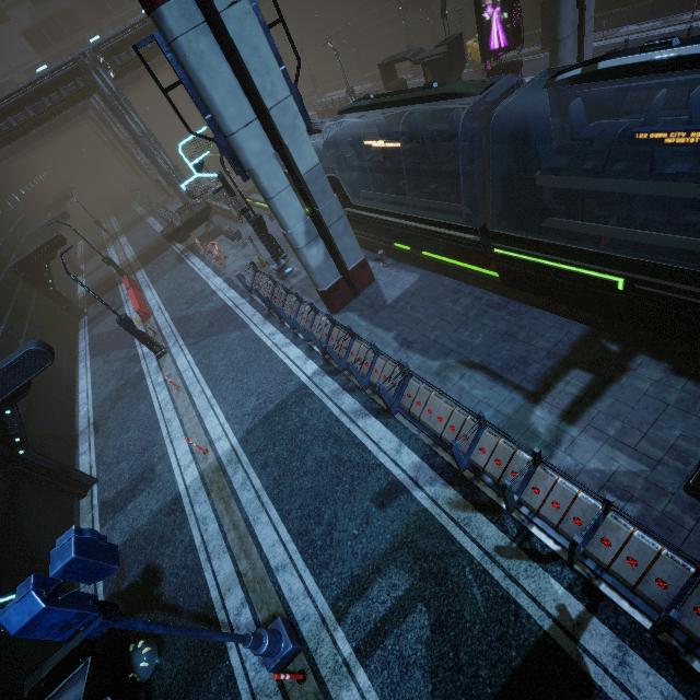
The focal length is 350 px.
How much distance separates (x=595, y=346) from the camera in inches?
332

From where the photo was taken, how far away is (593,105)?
15.8m

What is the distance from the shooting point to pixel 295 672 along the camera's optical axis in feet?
21.8

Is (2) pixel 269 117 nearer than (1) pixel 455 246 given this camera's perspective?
Yes

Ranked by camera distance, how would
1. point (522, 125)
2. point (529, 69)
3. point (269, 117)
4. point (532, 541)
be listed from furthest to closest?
point (529, 69) > point (269, 117) > point (522, 125) > point (532, 541)

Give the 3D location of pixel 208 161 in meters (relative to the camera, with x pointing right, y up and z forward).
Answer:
(-21.55, 28.71, 53.25)

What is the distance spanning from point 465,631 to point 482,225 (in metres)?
9.25

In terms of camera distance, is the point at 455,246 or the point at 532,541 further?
the point at 455,246

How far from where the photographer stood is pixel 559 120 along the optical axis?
16.1 m

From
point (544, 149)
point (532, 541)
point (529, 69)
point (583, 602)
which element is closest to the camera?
point (583, 602)

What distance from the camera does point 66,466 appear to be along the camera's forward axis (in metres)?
11.9

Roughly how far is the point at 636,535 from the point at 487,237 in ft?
25.1

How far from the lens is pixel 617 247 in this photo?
8.23 metres

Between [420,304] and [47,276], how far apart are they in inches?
1010

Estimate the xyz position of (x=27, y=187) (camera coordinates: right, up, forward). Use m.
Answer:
(-42.94, 21.65, 46.66)

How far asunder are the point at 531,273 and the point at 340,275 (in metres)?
6.32

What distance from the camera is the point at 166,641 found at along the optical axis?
26.3 feet

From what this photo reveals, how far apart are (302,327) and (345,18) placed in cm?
4392

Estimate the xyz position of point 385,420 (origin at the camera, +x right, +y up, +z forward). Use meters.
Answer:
(0.96, -1.91, 9.48)

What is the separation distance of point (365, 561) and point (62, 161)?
108m

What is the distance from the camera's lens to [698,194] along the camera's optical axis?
5.71m

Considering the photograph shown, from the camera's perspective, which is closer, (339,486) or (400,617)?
(400,617)

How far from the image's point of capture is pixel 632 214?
324 inches
